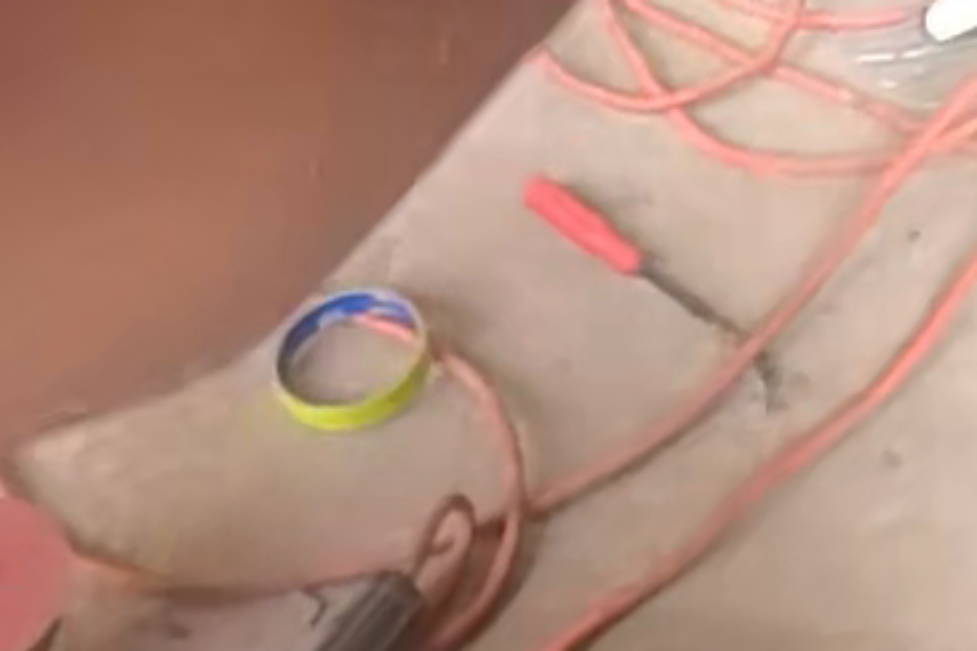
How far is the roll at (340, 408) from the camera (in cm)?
94.9
